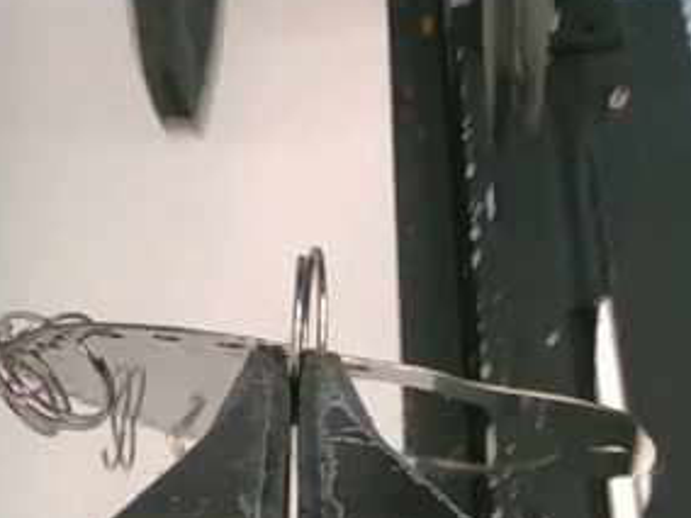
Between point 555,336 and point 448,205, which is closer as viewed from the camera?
point 555,336

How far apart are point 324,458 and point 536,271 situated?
38.7cm

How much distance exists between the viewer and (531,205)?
0.491m

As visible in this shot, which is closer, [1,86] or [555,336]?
[555,336]

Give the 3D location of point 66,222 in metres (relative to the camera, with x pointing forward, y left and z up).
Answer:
(0.496, 0.134, 0.017)

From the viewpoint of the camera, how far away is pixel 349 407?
11.9 centimetres

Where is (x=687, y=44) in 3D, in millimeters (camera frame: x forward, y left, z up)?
(527, -170, 107)

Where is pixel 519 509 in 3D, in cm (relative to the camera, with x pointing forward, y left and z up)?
(43.3, -7.1, -10.3)

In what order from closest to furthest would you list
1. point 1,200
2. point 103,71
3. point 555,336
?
point 555,336, point 1,200, point 103,71

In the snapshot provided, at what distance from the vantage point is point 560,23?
527mm

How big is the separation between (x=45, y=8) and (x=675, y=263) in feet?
1.134

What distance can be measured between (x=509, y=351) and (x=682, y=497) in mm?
92

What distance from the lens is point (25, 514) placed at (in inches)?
17.17

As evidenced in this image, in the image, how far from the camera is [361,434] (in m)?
0.110

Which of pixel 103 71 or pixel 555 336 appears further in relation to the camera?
pixel 103 71

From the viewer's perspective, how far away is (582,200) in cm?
49.2

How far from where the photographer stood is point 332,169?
0.508 meters

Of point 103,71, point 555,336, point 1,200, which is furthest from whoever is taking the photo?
point 103,71

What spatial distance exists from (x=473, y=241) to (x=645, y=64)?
132 mm

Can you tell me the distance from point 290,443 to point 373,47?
0.448 metres

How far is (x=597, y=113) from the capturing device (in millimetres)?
511

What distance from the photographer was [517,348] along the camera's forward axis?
462 mm

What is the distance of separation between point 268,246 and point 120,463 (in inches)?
4.72
